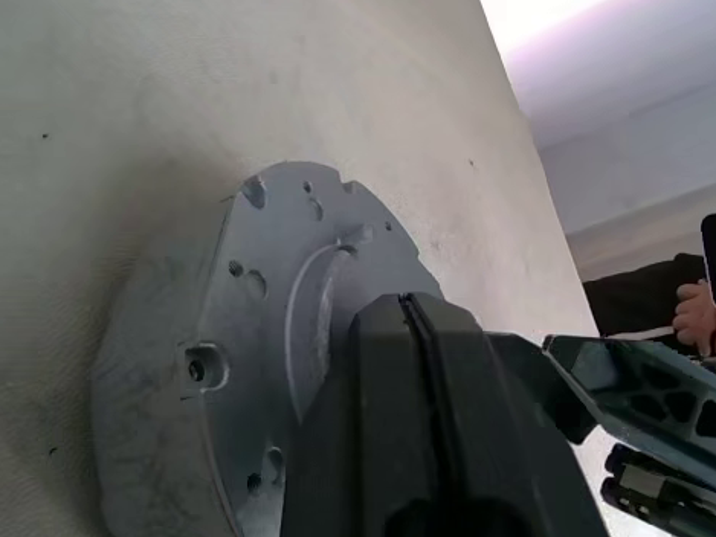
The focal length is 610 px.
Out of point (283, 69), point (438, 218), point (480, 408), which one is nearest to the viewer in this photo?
point (480, 408)

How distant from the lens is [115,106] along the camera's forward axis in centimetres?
12.7

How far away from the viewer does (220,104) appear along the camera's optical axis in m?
0.164

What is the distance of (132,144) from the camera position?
0.129 meters

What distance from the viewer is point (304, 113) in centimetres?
20.7

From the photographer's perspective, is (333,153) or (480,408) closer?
(480,408)

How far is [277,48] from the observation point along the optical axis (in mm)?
204

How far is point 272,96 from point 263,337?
116mm

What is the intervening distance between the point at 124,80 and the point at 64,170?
0.102 feet

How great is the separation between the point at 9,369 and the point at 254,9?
0.147 m

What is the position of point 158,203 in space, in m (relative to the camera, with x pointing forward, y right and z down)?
(0.132, -0.044, -0.014)

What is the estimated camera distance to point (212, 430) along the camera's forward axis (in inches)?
3.18

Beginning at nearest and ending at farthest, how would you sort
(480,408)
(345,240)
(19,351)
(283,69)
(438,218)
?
(480,408) < (19,351) < (345,240) < (283,69) < (438,218)

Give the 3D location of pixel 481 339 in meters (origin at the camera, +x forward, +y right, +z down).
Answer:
(0.076, 0.015, 0.009)

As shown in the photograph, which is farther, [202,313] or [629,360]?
[629,360]

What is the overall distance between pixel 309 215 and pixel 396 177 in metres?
0.148

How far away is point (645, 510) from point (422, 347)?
0.132 m

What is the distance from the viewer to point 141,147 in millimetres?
132

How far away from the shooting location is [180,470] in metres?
0.083

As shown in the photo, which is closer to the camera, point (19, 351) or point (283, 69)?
point (19, 351)

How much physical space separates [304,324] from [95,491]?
0.044m

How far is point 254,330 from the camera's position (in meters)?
0.095

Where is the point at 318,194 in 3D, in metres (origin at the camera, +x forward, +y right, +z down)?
(0.126, -0.008, -0.015)
